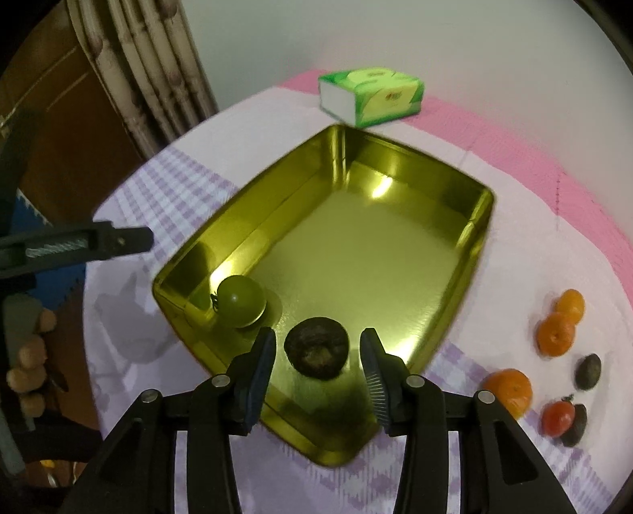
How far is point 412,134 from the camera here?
294mm

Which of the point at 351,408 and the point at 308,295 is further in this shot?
the point at 308,295

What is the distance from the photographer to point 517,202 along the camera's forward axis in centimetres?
21.8

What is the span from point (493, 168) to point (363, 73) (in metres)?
0.223

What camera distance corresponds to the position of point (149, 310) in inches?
7.55

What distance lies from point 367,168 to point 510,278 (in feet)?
0.602

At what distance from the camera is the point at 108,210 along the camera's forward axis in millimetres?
290

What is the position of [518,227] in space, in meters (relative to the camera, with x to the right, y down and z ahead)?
(0.216, -0.035, 0.200)

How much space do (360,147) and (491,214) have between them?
0.474 feet

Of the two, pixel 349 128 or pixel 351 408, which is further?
pixel 349 128

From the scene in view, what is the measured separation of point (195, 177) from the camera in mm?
285

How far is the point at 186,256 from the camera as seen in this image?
169 mm

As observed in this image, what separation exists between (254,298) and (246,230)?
75 mm

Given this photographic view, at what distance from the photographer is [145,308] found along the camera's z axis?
19.3cm

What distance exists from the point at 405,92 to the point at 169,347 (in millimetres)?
414

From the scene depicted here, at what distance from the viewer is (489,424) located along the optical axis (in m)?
0.047

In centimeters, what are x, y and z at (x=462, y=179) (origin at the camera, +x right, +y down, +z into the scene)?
(12.6, -6.9, 18.2)

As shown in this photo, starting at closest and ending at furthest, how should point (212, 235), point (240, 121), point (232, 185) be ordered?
point (212, 235) < point (232, 185) < point (240, 121)

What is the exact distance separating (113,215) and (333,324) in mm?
362

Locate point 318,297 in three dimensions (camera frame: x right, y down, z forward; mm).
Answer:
(1, 30, 184)

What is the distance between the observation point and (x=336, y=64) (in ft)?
1.467

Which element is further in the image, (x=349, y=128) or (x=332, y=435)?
(x=349, y=128)

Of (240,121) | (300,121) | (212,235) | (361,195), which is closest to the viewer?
(212,235)
